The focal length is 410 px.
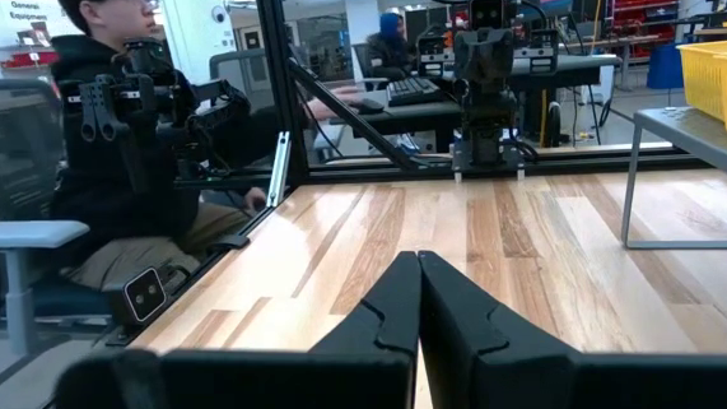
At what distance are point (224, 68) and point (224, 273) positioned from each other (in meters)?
1.63

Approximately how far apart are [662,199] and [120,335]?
68.7cm

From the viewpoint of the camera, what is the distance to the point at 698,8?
454.2cm

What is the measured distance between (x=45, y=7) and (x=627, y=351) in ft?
19.52

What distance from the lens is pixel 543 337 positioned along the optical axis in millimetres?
61

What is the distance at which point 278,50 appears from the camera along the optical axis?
2.395ft

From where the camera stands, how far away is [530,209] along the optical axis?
1.908ft

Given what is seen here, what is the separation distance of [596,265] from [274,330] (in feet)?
1.11

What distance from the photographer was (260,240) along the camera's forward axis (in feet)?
1.96

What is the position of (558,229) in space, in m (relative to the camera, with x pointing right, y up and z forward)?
(0.247, -0.032, 0.515)

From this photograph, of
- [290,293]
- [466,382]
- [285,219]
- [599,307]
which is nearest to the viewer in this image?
[466,382]

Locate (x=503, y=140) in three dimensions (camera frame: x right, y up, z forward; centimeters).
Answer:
(25.3, 11.5, 73.6)

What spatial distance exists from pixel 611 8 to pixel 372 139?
5.62m

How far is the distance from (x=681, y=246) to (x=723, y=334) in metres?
0.15

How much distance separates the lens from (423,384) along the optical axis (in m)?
0.32

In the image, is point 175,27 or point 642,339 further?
point 175,27

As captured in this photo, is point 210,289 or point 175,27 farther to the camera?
point 175,27

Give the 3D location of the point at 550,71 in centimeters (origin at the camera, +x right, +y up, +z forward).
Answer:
(24.5, 17.4, 52.9)

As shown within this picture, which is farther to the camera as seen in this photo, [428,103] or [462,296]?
[428,103]

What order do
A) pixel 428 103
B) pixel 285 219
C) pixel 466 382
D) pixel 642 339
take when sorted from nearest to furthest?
pixel 466 382
pixel 642 339
pixel 285 219
pixel 428 103

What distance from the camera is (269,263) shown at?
0.53m

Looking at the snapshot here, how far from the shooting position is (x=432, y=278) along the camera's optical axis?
86 millimetres

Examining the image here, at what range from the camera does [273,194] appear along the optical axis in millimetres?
734
